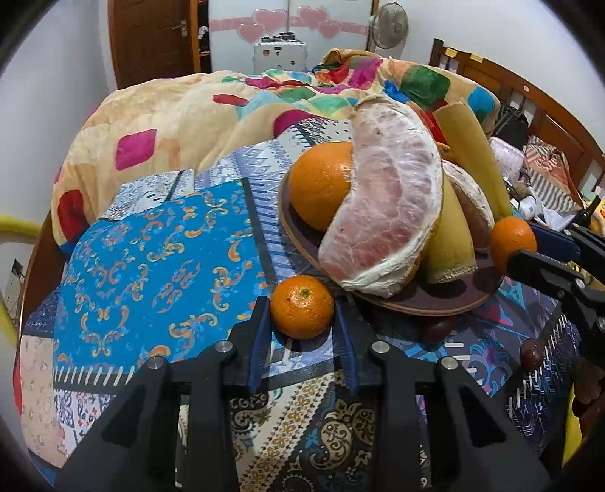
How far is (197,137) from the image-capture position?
1.128 ft

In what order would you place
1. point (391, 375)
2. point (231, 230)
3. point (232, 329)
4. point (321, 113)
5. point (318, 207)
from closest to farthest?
point (391, 375), point (232, 329), point (318, 207), point (231, 230), point (321, 113)

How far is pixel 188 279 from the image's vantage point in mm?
140

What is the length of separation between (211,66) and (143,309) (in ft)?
6.394

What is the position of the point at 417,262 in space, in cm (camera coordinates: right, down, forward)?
(5.4, 0.9, 10.1)

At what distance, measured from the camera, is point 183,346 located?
0.365ft

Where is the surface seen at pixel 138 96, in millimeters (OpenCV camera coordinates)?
(-416, -374, 387)

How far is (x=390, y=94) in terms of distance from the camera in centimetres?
56.0

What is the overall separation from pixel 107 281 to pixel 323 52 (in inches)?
84.28

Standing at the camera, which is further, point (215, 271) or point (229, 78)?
point (229, 78)

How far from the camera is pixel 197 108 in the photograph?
0.374m

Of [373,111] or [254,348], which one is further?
[373,111]

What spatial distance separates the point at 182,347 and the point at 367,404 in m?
0.105

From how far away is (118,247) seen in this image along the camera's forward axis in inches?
5.95

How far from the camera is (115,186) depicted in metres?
0.312

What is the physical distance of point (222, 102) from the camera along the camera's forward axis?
0.400m

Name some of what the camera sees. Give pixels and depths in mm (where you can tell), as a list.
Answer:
- wooden headboard (529, 98)
- brown plate (388, 303): 108 mm
- small orange (301, 314): 104 mm
- bunched colourful blanket (212, 114): 369 mm
- big peeled pomelo wedge (390, 204): 102 mm

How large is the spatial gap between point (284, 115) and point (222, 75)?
0.522 meters
